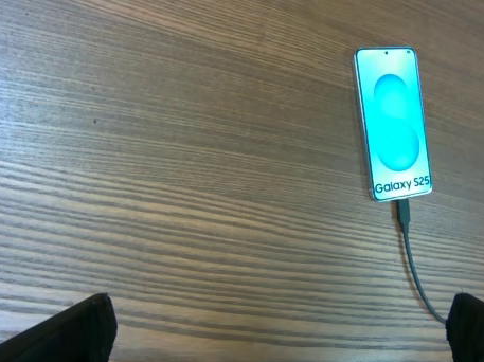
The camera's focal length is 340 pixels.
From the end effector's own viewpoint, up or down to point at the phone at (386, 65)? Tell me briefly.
Up, as the camera sees it.
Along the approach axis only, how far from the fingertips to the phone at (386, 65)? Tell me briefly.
Around 0.278 m to go.
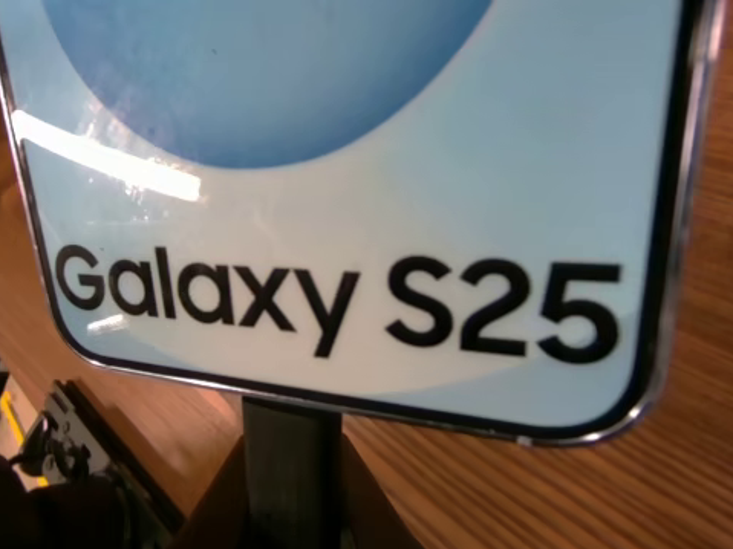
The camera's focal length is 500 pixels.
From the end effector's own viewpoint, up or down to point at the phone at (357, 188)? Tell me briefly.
Up, as the camera sees it.
